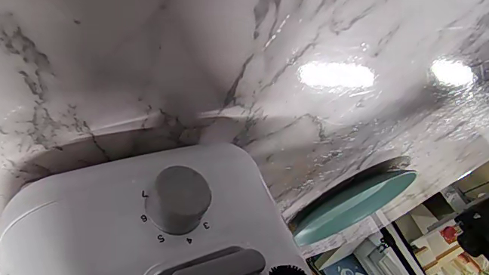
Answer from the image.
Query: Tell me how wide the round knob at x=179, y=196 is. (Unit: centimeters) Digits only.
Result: 2.3
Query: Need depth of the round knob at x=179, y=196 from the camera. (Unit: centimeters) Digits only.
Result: 16.5
